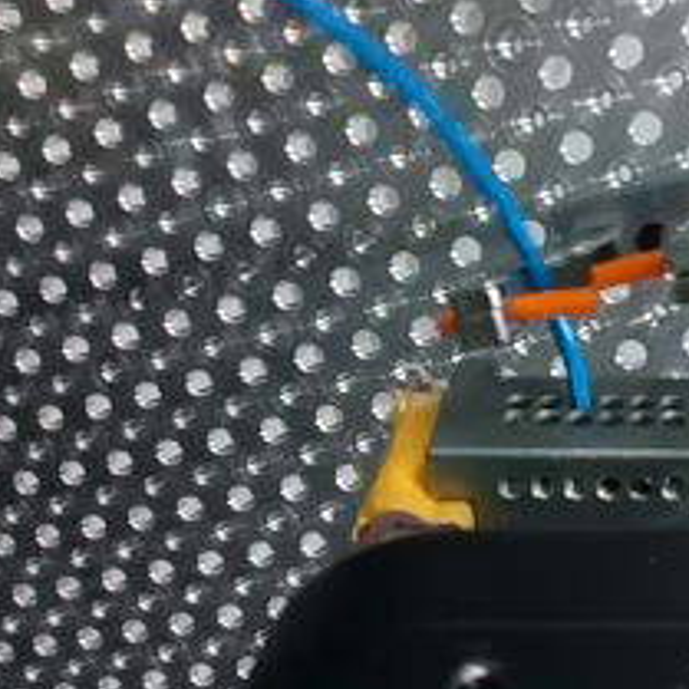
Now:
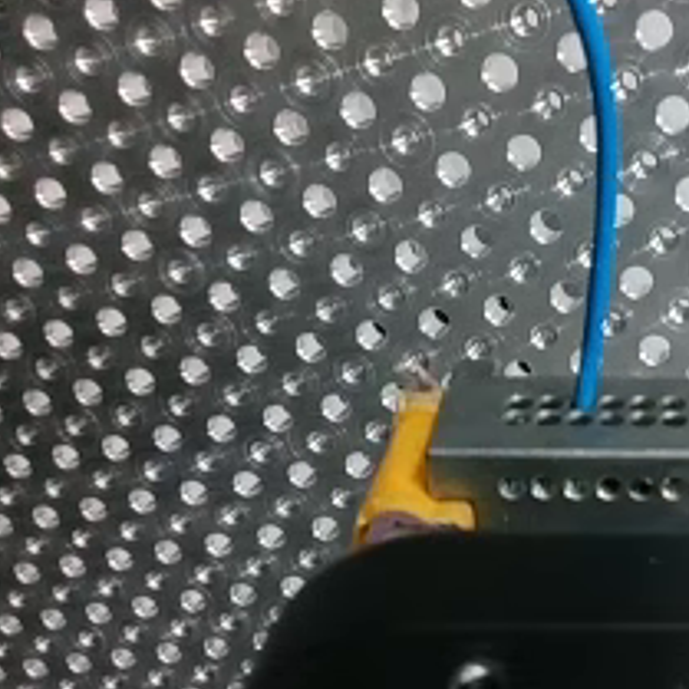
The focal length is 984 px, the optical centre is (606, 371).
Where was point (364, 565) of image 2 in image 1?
on the gripper
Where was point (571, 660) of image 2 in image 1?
on the gripper
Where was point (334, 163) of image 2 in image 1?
hidden
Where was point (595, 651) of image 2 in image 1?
on the gripper
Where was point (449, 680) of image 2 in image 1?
on the gripper
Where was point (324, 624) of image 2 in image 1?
on the gripper
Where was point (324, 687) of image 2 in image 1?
on the gripper
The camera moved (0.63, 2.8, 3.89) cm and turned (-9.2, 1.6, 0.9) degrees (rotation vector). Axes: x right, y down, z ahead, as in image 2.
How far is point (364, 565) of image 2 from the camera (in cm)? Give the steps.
Match in image 1: it moves with the camera, so can't triangulate
Depth: about 8.7 cm
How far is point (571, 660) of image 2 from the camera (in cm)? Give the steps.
Match in image 1: it moves with the camera, so can't triangulate
Depth: about 7.6 cm
